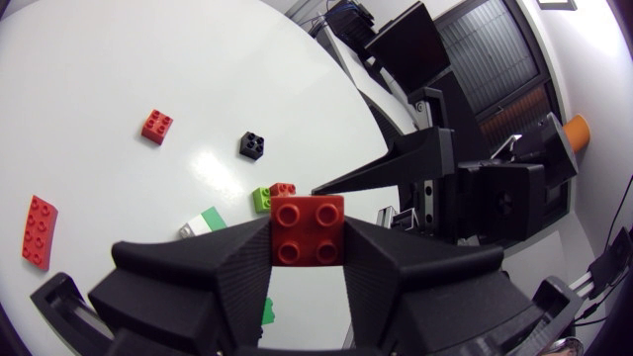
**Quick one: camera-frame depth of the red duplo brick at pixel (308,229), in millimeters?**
about 95 mm

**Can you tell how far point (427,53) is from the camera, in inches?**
about 46.6 in

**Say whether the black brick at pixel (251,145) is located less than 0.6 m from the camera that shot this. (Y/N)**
Y

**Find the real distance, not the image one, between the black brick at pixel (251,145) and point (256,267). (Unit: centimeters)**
about 26.8 cm

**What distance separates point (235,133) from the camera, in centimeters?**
about 33.7 cm

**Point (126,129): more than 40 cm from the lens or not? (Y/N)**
N

